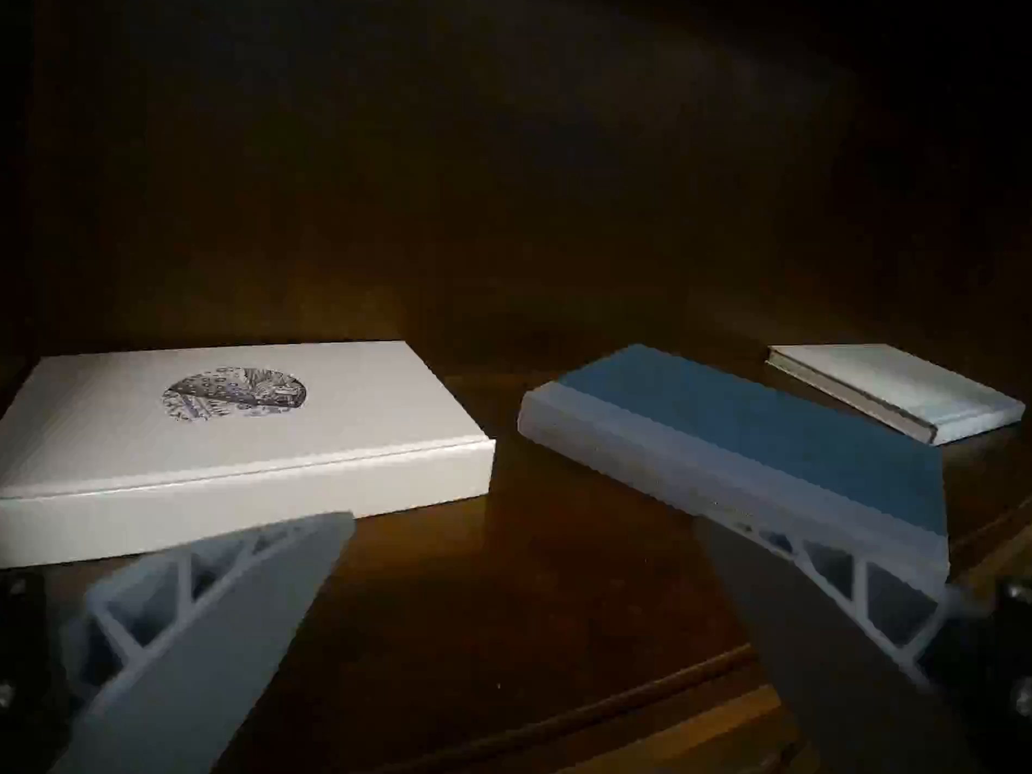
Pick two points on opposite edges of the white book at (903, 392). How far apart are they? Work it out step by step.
True size ≈ 21.9 cm
Opposite edges: (788, 345), (992, 429)
Apparent size = √((992 − 788)² + (429 − 345)²) = 221 px
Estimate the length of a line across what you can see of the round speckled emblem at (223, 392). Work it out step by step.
True size ≈ 7.5 cm
Opposite edges: (162, 397), (305, 387)
Apparent size = √((305 − 162)² + (397 − 387)²) = 143 px
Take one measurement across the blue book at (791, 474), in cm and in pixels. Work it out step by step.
True size ≈ 24.1 cm
Opposite edges: (532, 390), (945, 525)
Apparent size = √((945 − 532)² + (525 − 390)²) = 435 px
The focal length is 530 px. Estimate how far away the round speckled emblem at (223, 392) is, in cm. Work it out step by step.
Depth = focal length × true size / apparent size = 530 × 7.5 / 143 = 27.8 cm
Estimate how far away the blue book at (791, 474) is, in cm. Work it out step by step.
Depth = focal length × true size / apparent size = 530 × 24.1 / 435 = 29.4 cm
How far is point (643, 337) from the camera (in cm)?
49.2
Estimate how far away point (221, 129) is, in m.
0.293
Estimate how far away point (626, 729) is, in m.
0.173
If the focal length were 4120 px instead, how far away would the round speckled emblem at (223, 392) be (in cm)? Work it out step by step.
Depth = focal length × true size / apparent size = 4120 × 7.5 / 143 = 216.1 cm
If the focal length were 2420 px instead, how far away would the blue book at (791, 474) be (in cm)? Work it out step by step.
Depth = focal length × true size / apparent size = 2420 × 24.1 / 435 = 134.1 cm
